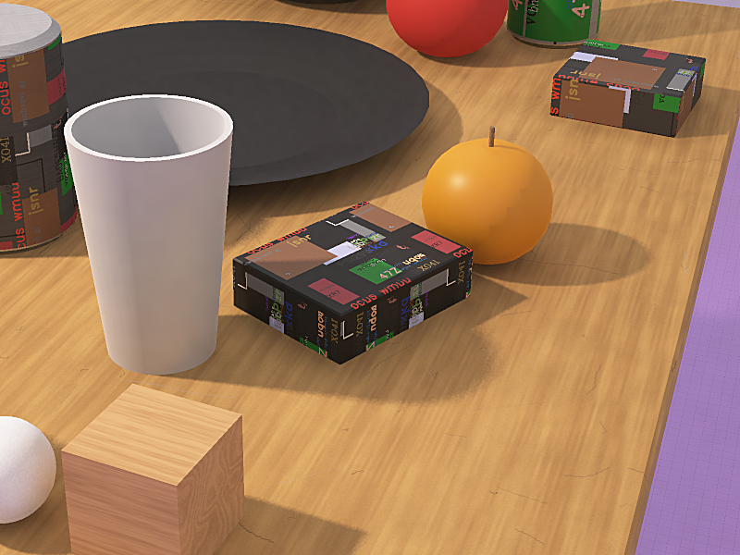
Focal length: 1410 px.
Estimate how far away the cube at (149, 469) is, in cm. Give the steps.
Actual span ≈ 6.6 cm
Endpoints: (63, 469), (242, 469)
Span in pixels = 242 - 63 = 179 px
Depth = focal length · actual span / span in pixels = 1410 · 6.6 / 179 = 52.0 cm
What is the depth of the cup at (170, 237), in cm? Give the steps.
Actual span ≈ 12.1 cm
Endpoints: (142, 96), (196, 365)
Span in pixels = √((196 - 142)² + (365 - 96)²) = 274 px
Depth = focal length · actual span / span in pixels = 1410 · 12.1 / 274 = 62.3 cm
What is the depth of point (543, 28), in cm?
98.2
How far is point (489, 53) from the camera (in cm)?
98.2
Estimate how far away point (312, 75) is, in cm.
91.8
